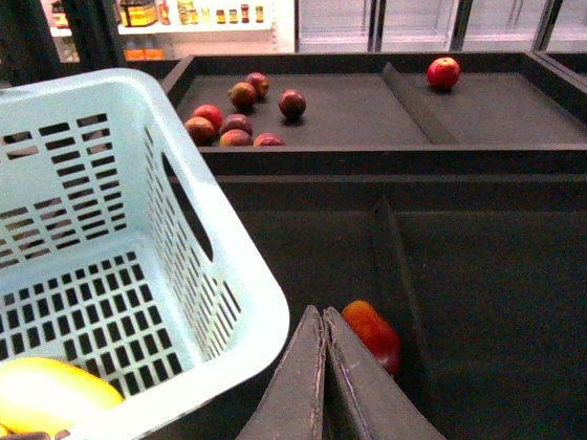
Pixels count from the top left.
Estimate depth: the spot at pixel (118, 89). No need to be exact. The depth is 36 cm.
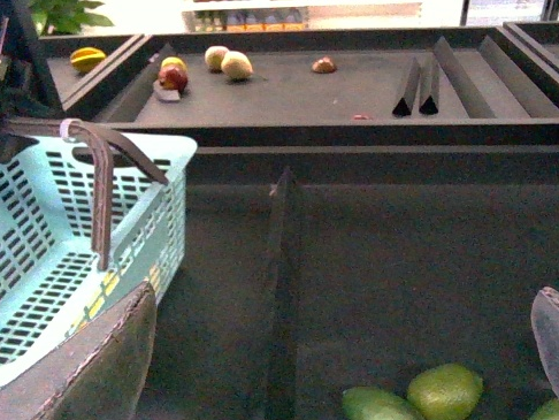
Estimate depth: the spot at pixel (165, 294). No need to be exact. The depth is 66 cm.
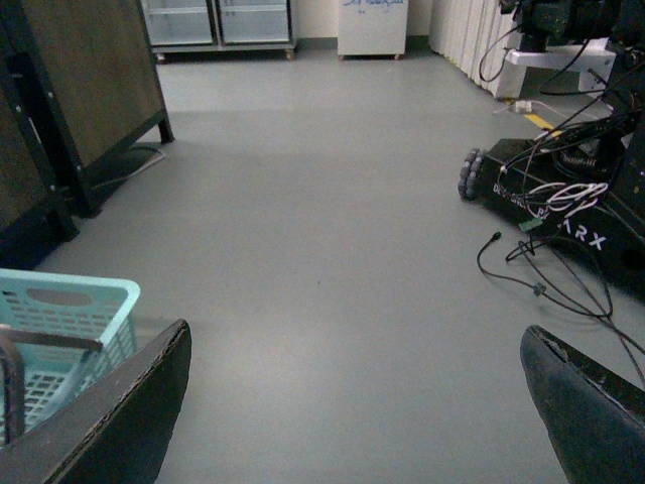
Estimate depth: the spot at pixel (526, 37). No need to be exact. The depth is 113 cm.
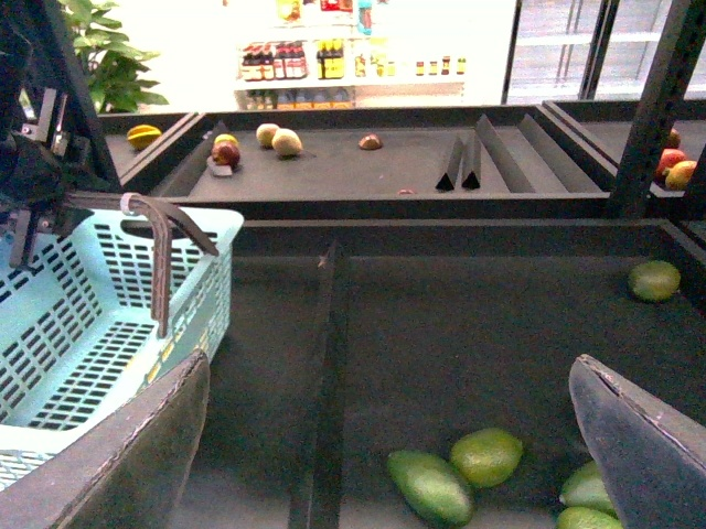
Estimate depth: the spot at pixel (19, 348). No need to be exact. The depth is 56 cm.
